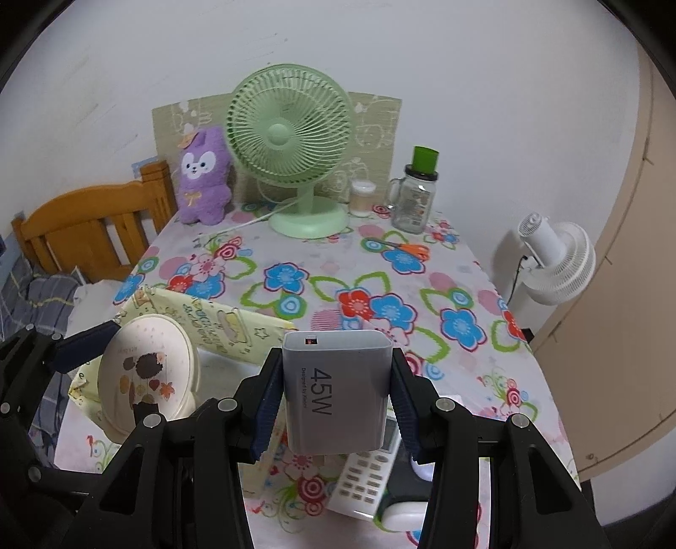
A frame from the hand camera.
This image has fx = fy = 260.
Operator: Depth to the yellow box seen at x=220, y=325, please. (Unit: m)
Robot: 0.243 metres
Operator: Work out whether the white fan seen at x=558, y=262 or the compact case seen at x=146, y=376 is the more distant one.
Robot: The white fan
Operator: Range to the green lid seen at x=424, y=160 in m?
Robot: 0.440 metres
